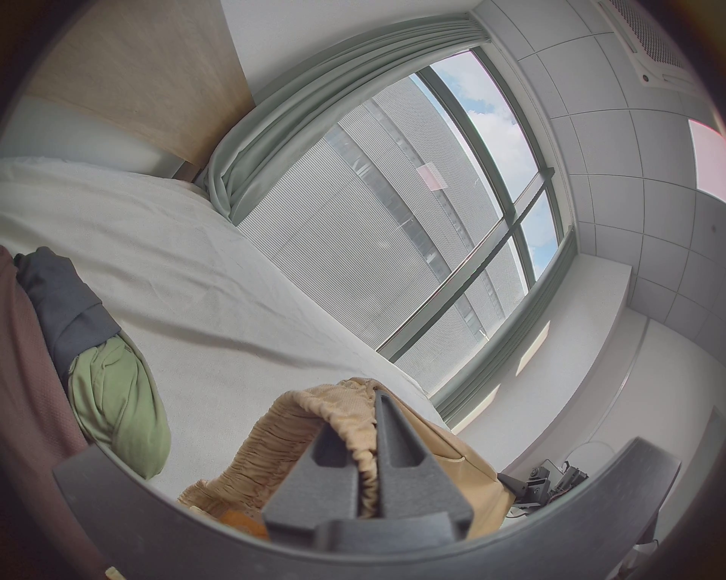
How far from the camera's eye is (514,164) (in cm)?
133.5

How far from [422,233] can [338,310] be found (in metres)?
0.765

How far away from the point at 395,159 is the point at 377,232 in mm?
481

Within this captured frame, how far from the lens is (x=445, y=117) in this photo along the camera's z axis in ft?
3.471

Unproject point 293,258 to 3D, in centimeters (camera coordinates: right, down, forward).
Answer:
(-39.8, -18.4, 108.2)

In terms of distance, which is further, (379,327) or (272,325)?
(379,327)

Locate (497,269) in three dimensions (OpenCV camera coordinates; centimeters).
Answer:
(117.6, -17.7, 150.4)

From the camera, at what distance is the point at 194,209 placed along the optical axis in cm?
54.0

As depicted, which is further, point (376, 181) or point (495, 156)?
point (495, 156)

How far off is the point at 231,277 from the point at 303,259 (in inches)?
25.07

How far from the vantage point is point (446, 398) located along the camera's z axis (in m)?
1.562

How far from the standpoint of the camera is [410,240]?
4.196 ft

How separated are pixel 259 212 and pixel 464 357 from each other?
198.2 centimetres

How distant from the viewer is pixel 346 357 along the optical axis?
0.766 metres

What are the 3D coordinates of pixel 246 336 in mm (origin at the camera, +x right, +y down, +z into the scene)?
(-239, 95, 361)

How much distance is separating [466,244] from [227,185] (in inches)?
63.37

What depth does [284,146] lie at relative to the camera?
732 mm

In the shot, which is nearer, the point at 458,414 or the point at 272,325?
the point at 272,325

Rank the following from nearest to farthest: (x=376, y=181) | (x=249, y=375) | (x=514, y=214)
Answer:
(x=249, y=375) → (x=376, y=181) → (x=514, y=214)

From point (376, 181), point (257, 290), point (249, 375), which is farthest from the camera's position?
point (376, 181)

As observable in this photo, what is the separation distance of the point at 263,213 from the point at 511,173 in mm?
2032

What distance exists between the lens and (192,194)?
583 mm

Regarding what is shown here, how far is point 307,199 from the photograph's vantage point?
1.010 metres
